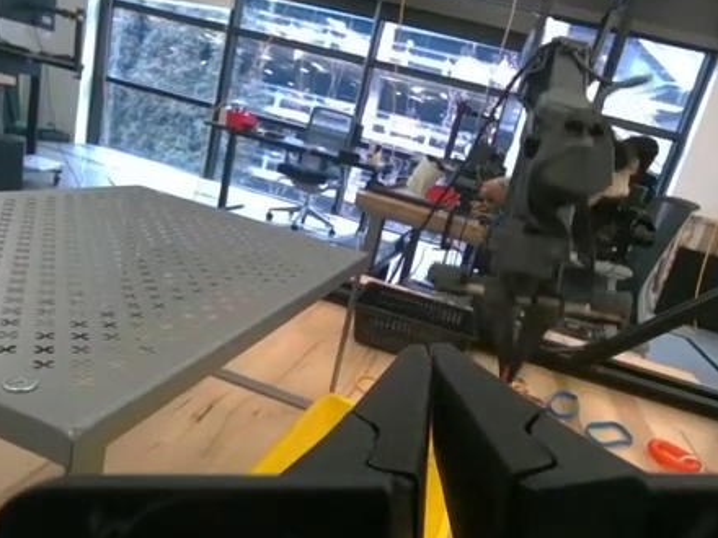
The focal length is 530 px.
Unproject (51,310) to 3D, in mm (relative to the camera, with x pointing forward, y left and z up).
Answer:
(222, 126, -17)

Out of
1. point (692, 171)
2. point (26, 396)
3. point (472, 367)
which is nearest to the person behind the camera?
point (472, 367)

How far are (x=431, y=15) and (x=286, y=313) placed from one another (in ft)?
13.307

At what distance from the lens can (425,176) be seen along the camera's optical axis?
2.545m

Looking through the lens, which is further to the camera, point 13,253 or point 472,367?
point 13,253

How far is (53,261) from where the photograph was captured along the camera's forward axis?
27.3 cm

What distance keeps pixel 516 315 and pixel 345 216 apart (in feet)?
12.266

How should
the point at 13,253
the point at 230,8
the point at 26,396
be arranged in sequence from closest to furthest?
the point at 26,396 < the point at 13,253 < the point at 230,8

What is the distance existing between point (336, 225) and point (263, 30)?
1624mm

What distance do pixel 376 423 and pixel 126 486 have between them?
40 mm

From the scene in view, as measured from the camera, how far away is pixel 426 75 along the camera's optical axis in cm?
392.5

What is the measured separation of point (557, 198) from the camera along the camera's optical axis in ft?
1.417

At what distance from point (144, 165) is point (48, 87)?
87.8 centimetres

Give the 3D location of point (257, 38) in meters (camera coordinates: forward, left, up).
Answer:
(4.179, 0.791, 1.803)

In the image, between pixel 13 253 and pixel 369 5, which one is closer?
pixel 13 253

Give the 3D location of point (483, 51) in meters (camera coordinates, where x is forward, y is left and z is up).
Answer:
(3.806, -0.911, 1.583)

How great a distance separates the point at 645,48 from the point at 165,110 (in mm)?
3754

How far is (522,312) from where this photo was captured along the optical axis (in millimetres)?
467

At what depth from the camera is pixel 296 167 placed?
4.216 metres

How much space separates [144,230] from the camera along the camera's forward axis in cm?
36.3

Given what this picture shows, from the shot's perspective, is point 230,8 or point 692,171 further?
point 230,8

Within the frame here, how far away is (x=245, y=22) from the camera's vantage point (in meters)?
4.185

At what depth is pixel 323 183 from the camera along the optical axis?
416.9 cm
